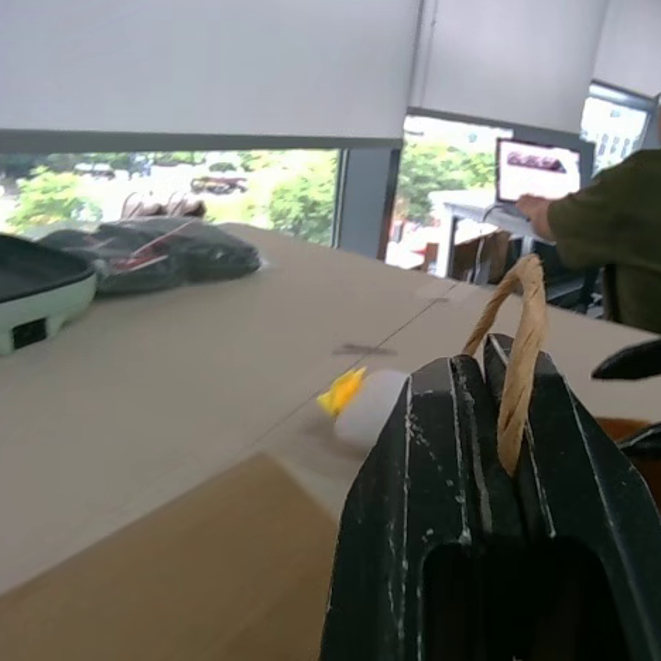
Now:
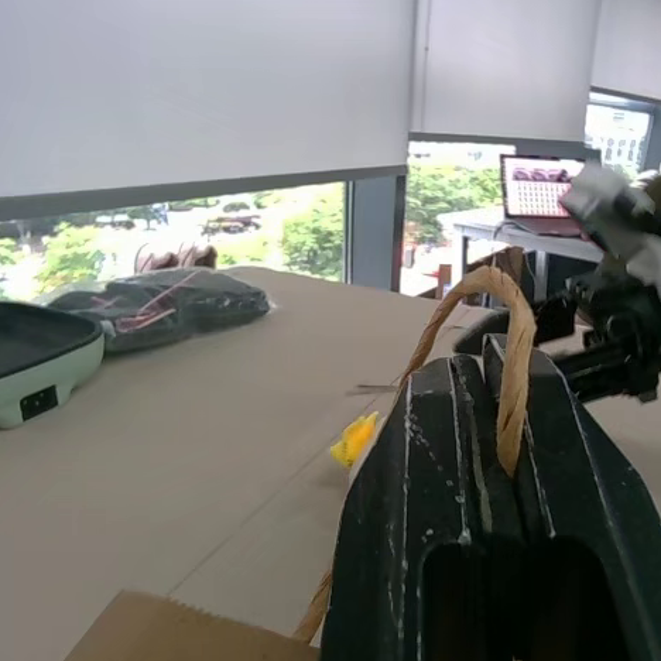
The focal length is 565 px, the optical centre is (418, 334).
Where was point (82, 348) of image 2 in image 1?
[75, 284]
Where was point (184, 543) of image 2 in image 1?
[174, 474]
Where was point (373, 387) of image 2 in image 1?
[360, 348]
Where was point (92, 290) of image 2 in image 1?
[84, 229]
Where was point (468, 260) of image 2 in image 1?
[455, 241]
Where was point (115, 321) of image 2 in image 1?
[108, 261]
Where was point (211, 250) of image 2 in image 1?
[200, 205]
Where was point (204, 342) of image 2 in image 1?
[194, 292]
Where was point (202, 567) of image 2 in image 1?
[191, 497]
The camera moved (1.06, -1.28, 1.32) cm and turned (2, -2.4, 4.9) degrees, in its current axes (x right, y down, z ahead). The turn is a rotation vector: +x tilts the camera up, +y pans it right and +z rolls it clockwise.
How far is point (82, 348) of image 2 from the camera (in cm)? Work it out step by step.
Match in image 1: (75, 284)
Lens distortion: small
Without the rotation = (75, 284) rotated by (-2, 2.4, -4.9) degrees = (105, 332)
Parallax in x = 105 - 82 = 23 px
Pixels from centre = 105 - 418 = -313 px
Depth = (focal length * move right - pixels from centre * move ahead) / parallax = (565 * 1.06 - (-313) * 1.32) / 23 = (598.9 - (-413.16)) / 23 = 1012.06 / 23 = 44.0 cm
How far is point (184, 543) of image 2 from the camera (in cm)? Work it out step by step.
Match in image 1: (174, 474)
Lens distortion: small
Without the rotation = (174, 474) rotated by (-2, 2.4, -4.9) degrees = (213, 512)
Parallax in y = 512 - 543 = -31 px
Pixels from centre = 512 - 334 = 178 px
Depth = (focal length * move down - pixels from centre * move ahead) / parallax = (565 * (-1.28) - 178 * 1.32) / (-31) = (-723.2 - 234.96) / (-31) = -958.16 / (-31) = 30.9 cm
